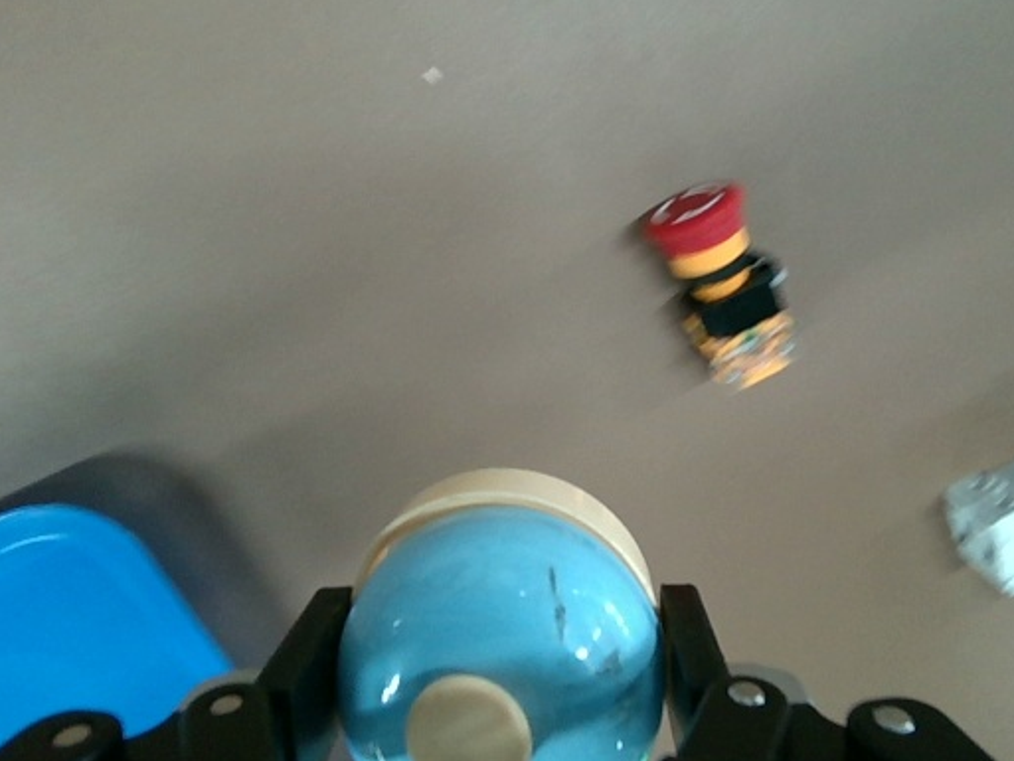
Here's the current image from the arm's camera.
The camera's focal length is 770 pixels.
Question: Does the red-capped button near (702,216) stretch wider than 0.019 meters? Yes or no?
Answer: yes

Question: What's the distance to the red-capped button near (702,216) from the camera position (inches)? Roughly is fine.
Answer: Its depth is about 11 inches.

